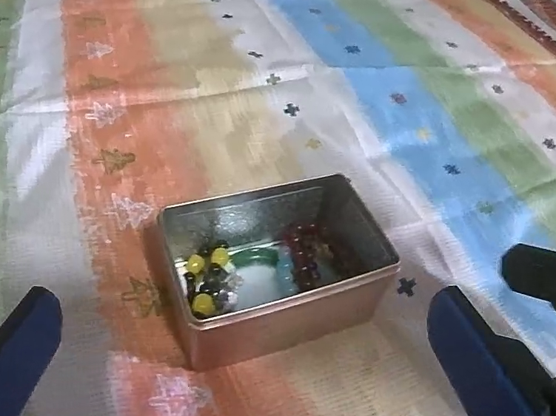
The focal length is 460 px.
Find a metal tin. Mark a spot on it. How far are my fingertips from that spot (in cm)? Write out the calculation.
Where the fingertips would meet: pixel (243, 284), depth ≈ 13.1 cm
Metal tin: pixel (328, 201), depth ≈ 34.5 cm
Ahead = object depth − fingertip depth = 34.5 − 13.1 = 21.4 cm
Right of the fingertips ≈ 6.5 cm
Down from the fingertips ≈ -0.8 cm
Total distance = √(ahead² + right² + down²) = √(21.4² + 6.5² + (-0.8)²) = 22.4 cm
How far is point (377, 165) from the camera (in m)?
0.433
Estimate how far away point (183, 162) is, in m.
0.417
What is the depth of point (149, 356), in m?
0.275
